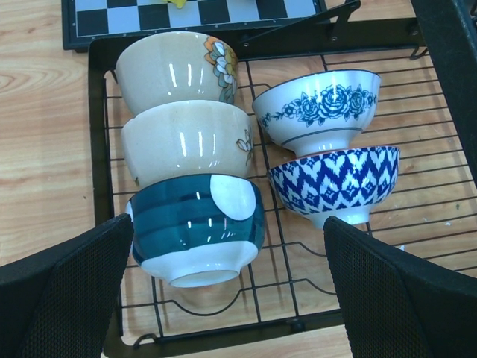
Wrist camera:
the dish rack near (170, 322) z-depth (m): 0.310
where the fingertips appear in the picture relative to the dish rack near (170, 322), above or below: above
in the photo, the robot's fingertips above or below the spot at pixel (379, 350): above
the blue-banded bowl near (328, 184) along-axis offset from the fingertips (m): 0.075
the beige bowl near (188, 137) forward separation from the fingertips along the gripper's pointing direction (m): 0.094
